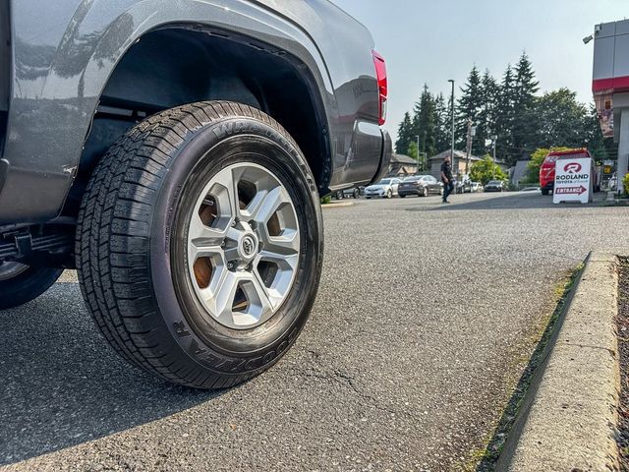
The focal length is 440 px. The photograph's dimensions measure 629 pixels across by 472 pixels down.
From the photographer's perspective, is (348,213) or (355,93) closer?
(355,93)

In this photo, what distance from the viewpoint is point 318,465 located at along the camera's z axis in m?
1.24

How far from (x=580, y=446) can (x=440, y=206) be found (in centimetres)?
1303

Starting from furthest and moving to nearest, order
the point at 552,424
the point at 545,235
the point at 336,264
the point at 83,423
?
the point at 545,235 → the point at 336,264 → the point at 83,423 → the point at 552,424

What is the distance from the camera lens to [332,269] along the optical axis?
12.6ft

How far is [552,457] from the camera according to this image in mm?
1058

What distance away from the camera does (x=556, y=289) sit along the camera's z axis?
118 inches

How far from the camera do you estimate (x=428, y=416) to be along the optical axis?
1.49 meters

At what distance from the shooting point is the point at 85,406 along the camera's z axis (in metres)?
1.57

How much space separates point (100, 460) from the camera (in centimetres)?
128

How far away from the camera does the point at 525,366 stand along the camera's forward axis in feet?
6.08

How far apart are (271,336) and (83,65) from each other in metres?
1.12

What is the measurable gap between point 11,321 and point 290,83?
207 centimetres

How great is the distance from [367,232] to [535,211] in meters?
5.17

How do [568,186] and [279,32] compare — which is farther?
[568,186]

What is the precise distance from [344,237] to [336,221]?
3.29 m

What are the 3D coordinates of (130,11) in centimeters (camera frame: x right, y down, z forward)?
(-57, -69, 137)

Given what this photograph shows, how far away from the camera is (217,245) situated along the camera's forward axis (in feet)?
5.51

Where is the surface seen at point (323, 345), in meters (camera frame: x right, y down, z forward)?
(0.04, 0.52, 2.10)

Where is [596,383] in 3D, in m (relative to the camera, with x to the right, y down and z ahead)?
(0.89, 0.46, 1.40)

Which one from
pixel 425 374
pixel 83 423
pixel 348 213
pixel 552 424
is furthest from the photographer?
pixel 348 213

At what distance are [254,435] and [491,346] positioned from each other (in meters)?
1.24

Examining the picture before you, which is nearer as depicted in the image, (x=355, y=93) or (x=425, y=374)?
(x=425, y=374)
